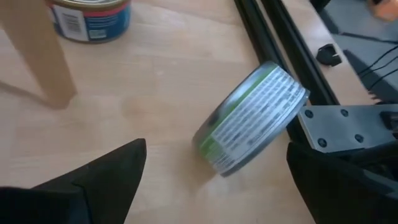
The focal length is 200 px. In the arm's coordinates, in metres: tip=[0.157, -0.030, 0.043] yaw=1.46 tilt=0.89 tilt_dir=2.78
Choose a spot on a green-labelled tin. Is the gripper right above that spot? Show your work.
Green-labelled tin: pixel (252, 118)
Spot straight below the gripper: (214, 150)
Offset right in the picture: about 0.015 m
Offset up in the picture: about 0.014 m
Picture right, in the arm's axes = (cos(yaw), sin(yaw)) = (cos(1.46), sin(1.46)) = (0.111, 0.994)
Picture up, in the arm's axes = (-sin(yaw), cos(yaw)) = (-0.994, 0.111)
Move = offset right * picture right + offset up * picture up = 0.015 * (0.111, 0.994) + 0.014 * (-0.994, 0.111) = (-0.012, 0.016) m
New position = tip + move = (0.157, -0.030) + (-0.012, 0.016) = (0.145, -0.014) m
Length of the move = sqrt((-0.012)^2 + 0.016^2) = 0.02000 m
Lined up (within 0.02 m)? 0.02000 >= 0.02, so no
